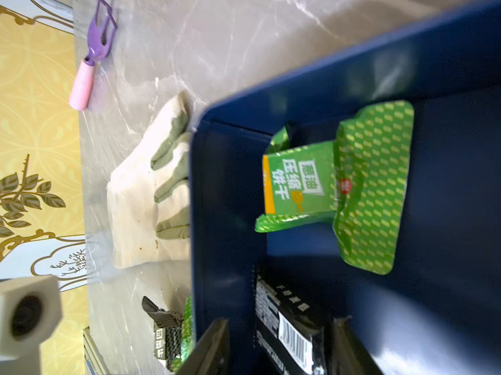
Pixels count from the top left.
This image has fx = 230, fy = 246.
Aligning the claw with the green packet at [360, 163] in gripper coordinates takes 4.0 centimeters right and 5.6 centimeters up.
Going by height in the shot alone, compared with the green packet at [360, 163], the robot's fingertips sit lower.
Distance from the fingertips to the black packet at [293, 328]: 1.3 centimeters.
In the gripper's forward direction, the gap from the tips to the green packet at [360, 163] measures 3.8 centimeters.
